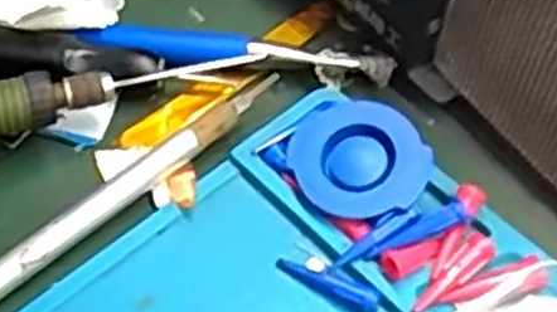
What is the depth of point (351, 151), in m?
0.257
